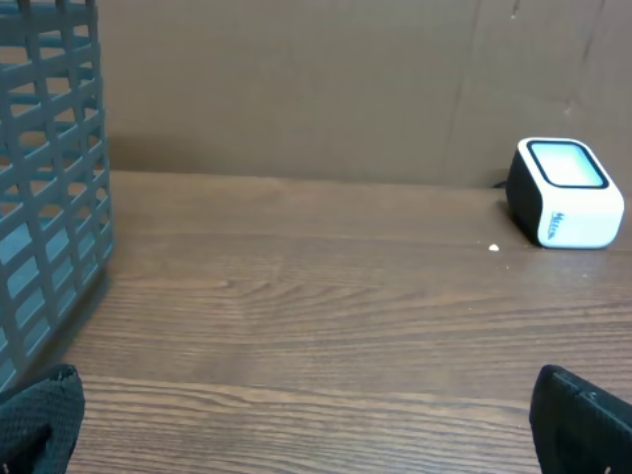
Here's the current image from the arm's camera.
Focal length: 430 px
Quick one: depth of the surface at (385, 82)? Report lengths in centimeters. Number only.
56.2
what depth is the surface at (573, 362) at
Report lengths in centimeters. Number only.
33.4
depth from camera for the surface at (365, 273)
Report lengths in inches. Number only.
16.9
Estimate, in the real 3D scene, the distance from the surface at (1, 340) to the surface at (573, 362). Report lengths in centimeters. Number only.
39.3
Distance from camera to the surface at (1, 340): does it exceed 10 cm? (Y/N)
Y
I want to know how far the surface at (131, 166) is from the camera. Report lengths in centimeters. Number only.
63.3
